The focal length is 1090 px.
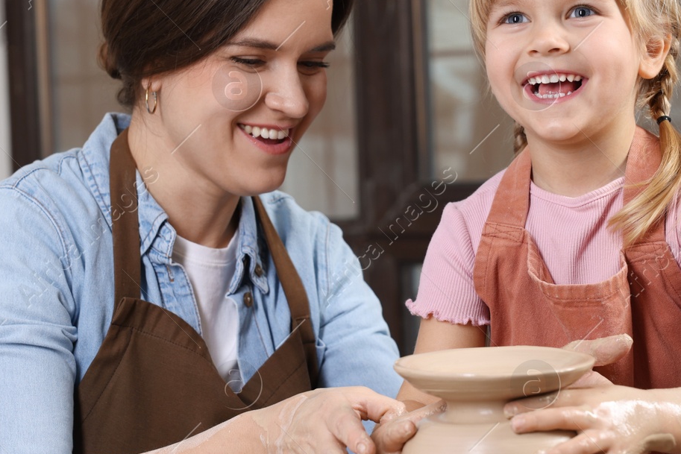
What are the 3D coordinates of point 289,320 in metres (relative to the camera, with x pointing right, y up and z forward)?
(-0.08, -0.15, 1.71)

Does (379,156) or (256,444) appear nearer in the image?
(256,444)

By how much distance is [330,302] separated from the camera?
1.78 m

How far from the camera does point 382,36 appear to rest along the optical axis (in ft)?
10.1

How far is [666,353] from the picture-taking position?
4.48 ft

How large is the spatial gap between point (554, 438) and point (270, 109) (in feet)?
2.51

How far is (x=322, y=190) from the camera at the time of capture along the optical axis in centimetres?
322

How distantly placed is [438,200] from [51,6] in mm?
1428

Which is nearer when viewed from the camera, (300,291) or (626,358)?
(626,358)

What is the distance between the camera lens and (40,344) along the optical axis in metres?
1.41

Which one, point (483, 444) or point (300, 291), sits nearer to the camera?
point (483, 444)

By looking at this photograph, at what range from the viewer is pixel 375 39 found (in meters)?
3.07

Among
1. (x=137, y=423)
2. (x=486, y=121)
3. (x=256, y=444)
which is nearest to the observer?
(x=256, y=444)

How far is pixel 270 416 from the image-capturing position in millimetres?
1204

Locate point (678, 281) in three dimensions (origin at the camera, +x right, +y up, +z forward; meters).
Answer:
(0.42, -0.07, 1.33)

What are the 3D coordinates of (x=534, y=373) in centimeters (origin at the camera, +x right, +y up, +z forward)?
(18, -13, 99)

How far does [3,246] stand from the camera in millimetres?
1476

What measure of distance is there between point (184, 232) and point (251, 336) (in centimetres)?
19

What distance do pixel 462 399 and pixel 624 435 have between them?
15cm

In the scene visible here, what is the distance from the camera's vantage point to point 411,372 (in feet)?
3.36

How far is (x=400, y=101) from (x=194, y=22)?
155 centimetres

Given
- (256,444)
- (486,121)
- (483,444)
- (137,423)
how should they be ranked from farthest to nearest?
(486,121), (137,423), (256,444), (483,444)

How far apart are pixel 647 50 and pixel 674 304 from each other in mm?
350
